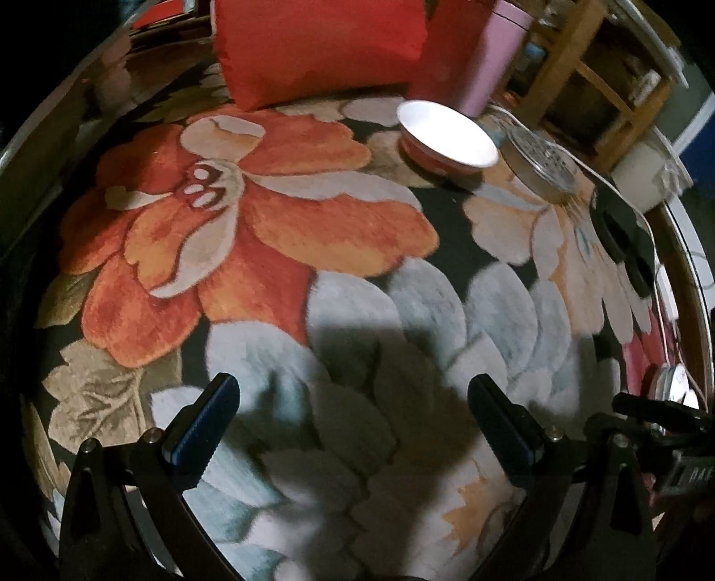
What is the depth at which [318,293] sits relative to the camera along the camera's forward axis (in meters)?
0.187

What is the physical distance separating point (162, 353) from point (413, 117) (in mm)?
308

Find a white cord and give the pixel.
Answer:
[630, 204]

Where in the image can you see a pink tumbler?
(496,53)

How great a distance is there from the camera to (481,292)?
0.701ft

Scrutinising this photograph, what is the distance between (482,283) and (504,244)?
61 mm

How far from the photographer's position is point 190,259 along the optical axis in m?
0.178

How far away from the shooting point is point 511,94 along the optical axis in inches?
18.57

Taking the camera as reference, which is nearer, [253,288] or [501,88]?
[253,288]

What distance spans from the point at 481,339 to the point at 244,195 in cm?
22.6

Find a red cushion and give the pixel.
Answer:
(312,45)

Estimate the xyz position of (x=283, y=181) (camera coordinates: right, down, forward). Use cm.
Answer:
(-6.3, -10.2, 21.9)

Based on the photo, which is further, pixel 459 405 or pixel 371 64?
pixel 371 64

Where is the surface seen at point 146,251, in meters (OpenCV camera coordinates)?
(-0.169, -0.038, 0.173)

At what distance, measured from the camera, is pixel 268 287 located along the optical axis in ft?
0.599

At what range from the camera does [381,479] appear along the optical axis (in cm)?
14.8

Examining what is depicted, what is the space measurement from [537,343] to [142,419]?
1.041 ft

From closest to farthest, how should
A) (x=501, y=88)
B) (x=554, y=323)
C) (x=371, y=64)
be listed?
1. (x=554, y=323)
2. (x=371, y=64)
3. (x=501, y=88)

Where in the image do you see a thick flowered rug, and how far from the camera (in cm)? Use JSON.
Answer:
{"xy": [277, 232], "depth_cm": 19.9}

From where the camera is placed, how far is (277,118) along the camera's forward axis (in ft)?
0.839

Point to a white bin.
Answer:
(643, 178)

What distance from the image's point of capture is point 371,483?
0.478ft
